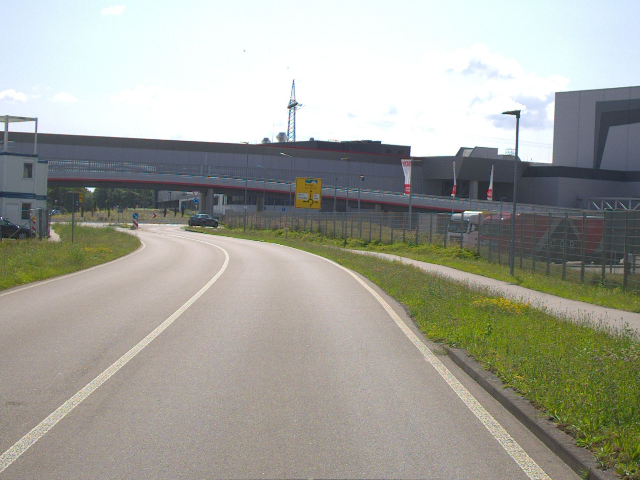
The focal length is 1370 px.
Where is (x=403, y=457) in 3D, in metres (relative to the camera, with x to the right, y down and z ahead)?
(0.53, 1.39, 8.83)

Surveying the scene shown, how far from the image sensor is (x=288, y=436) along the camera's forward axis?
967 cm

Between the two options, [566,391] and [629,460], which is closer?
[629,460]

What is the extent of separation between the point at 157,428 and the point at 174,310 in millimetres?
11860

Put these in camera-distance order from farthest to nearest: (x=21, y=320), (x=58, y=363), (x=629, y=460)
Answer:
(x=21, y=320), (x=58, y=363), (x=629, y=460)

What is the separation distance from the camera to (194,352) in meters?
15.4

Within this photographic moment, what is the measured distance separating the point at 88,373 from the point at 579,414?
5.42 metres

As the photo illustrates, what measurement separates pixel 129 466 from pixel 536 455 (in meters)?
2.65

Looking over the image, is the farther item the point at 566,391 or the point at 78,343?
the point at 78,343

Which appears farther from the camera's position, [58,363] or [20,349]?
[20,349]

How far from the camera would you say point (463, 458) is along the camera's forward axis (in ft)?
29.0

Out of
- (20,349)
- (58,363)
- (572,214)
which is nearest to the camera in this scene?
(58,363)

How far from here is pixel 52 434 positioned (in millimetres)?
9534

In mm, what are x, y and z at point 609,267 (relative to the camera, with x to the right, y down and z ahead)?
(7633, 710, 36165)

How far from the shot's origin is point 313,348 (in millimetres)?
15977

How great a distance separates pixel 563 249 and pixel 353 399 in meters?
31.9

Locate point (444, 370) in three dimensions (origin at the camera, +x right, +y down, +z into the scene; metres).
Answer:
(1.26, 1.31, 13.90)

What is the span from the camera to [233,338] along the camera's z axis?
56.0 ft

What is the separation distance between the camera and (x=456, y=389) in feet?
40.8

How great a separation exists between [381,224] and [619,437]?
6915 centimetres

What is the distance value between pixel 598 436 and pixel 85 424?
3692 millimetres

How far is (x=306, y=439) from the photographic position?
956 centimetres

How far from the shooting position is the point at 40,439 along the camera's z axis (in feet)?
30.6
